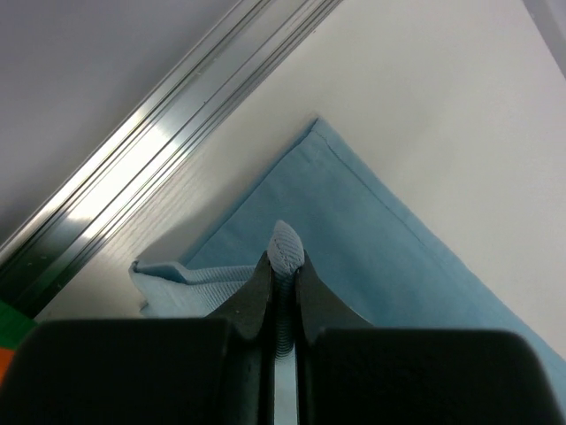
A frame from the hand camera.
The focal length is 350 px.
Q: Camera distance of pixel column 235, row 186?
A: 28.4 centimetres
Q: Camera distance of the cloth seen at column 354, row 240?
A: 31.2 centimetres
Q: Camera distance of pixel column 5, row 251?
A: 26.7 centimetres
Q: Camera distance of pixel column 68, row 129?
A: 25.5 centimetres
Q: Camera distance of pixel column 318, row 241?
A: 30.4 centimetres
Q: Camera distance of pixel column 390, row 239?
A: 32.0 centimetres
